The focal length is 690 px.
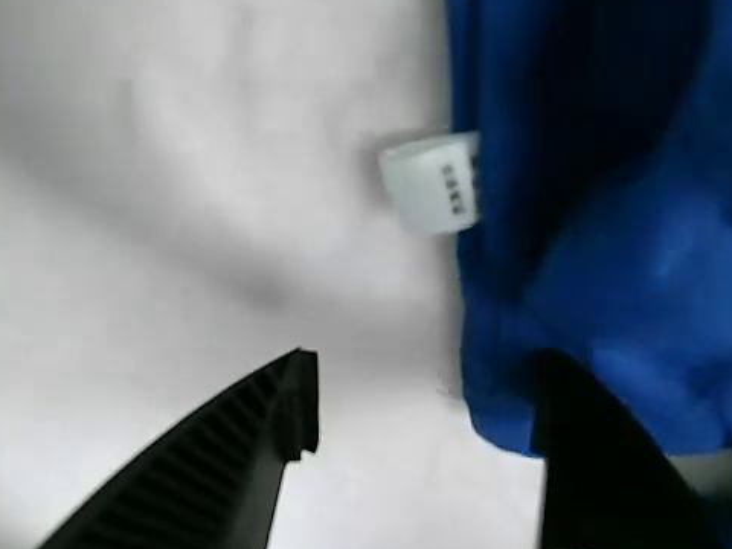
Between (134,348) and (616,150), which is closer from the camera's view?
(616,150)

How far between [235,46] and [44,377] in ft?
0.362

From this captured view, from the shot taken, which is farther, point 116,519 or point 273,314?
point 273,314

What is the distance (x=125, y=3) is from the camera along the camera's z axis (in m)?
0.112

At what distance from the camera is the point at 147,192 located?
0.448 ft

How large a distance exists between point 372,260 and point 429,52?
4.5 cm

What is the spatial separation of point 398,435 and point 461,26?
4.21 inches

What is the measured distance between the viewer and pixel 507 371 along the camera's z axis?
142mm

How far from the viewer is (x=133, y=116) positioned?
12.6cm

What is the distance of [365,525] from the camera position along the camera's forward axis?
21.0cm

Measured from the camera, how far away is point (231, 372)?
170mm

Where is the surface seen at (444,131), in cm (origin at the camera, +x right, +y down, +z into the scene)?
(1.4, -2.5, 12.2)

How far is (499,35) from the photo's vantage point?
0.111m

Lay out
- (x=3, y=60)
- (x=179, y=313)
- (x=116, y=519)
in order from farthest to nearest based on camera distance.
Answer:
1. (x=179, y=313)
2. (x=3, y=60)
3. (x=116, y=519)

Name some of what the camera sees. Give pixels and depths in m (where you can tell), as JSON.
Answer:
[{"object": "small white label", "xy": [433, 182], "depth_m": 0.124}, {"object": "blue cloth", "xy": [642, 168]}]

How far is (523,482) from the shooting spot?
0.186 metres

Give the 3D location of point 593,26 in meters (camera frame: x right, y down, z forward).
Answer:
(0.035, -0.038, 0.107)
